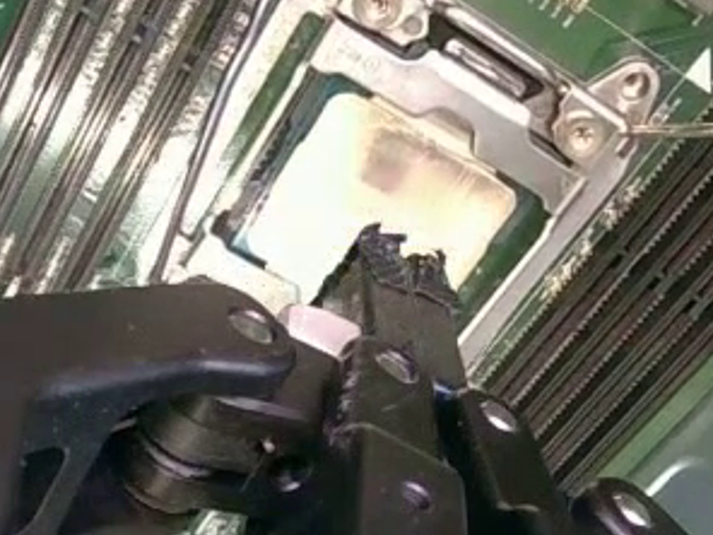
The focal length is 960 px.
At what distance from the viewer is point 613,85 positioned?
188 mm

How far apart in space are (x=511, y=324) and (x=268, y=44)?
3.11 inches

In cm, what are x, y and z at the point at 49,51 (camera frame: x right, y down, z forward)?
(-5.7, -4.0, 17.9)

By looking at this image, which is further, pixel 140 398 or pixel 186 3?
pixel 186 3

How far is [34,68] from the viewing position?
18.0 cm

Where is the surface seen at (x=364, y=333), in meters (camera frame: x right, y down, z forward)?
(0.001, 0.010, 0.141)

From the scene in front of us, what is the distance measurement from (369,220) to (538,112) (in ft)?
0.125

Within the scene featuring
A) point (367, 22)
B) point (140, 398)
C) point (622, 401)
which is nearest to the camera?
point (140, 398)

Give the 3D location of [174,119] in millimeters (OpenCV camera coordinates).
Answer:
(-35, -28, 187)

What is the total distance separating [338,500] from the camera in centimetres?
8.8

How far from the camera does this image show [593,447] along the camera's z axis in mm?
226

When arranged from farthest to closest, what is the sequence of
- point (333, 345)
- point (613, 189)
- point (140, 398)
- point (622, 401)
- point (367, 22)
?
point (622, 401), point (613, 189), point (367, 22), point (333, 345), point (140, 398)

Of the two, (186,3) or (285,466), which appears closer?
(285,466)

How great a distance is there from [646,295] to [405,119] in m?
0.067

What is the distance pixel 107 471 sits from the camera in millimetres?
105

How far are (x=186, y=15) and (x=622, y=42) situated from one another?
81 mm

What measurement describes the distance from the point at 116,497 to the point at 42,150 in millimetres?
103

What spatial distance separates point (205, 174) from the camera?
19.1 cm

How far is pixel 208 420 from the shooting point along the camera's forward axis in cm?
10.6

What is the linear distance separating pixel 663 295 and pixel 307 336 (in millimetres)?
105

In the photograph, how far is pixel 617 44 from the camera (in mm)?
185

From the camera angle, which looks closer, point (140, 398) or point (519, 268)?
point (140, 398)

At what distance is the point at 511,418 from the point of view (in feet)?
0.427
